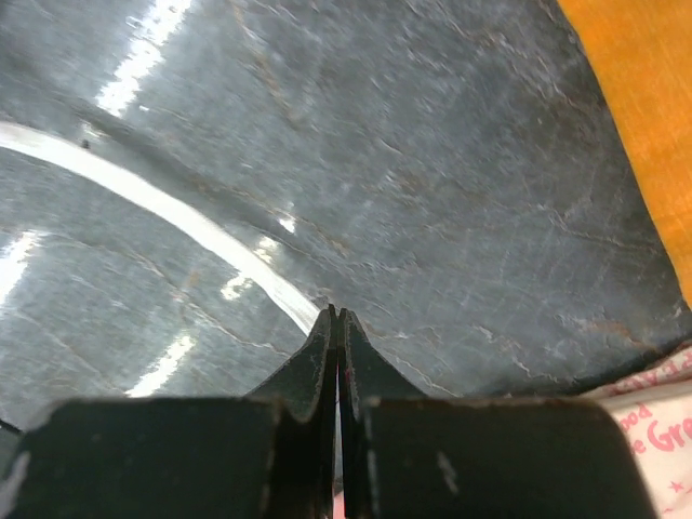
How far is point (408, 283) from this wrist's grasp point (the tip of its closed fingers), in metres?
0.065

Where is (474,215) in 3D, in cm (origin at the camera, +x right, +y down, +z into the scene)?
(5.9, -2.0, 19.0)

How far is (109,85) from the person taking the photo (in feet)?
0.546

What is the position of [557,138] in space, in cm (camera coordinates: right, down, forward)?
(9.0, -5.1, 17.6)

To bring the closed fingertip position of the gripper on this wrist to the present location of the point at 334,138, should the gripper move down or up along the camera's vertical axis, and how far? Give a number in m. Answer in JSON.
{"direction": "up", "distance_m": 0.071}

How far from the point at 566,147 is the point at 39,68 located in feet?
0.707

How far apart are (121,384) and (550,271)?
231 millimetres

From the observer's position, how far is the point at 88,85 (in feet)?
0.546

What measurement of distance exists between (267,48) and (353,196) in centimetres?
6.8

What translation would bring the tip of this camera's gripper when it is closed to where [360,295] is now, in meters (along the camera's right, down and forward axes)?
(0.010, -0.004, 0.058)

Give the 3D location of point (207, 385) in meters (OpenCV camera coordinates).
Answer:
(-0.075, 0.068, 0.230)

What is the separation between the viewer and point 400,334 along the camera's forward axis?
21.6 cm

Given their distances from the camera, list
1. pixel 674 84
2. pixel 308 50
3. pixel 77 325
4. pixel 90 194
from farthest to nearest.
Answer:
pixel 77 325, pixel 90 194, pixel 308 50, pixel 674 84

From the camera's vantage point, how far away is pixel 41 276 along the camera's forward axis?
201mm

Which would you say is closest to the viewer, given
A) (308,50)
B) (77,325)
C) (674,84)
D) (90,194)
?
(674,84)

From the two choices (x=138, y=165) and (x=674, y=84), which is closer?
(x=674, y=84)

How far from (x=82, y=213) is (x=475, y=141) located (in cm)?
17.5

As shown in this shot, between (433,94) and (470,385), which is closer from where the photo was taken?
(433,94)

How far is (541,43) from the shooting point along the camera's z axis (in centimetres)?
16.1

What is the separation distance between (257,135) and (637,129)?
0.441 ft

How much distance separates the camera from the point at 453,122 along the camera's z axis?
0.173m

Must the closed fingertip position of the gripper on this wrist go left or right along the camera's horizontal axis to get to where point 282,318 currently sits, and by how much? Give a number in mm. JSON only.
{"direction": "left", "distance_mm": 29}

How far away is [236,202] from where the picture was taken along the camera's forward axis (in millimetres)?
187

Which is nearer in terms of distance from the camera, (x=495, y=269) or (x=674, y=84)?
(x=674, y=84)

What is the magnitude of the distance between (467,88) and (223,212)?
0.379ft

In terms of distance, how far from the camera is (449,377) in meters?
0.228

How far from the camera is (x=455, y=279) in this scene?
20.4 centimetres
